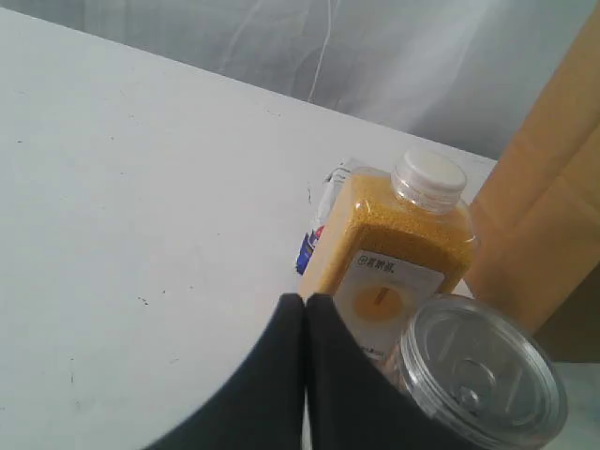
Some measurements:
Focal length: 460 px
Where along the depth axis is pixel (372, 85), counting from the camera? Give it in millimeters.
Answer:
772 millimeters, roughly.
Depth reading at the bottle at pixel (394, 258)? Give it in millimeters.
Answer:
Close to 266 millimeters.
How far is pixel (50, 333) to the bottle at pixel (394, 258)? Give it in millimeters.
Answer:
approx 218 millimeters
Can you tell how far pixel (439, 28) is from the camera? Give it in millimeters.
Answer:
Roughly 713 millimeters.
